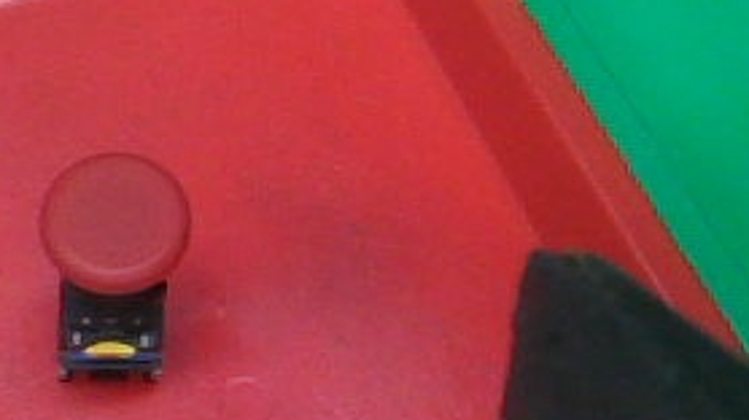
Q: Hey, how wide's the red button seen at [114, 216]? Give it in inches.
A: 1.4 in
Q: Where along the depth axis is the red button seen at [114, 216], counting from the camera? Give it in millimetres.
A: 329 mm
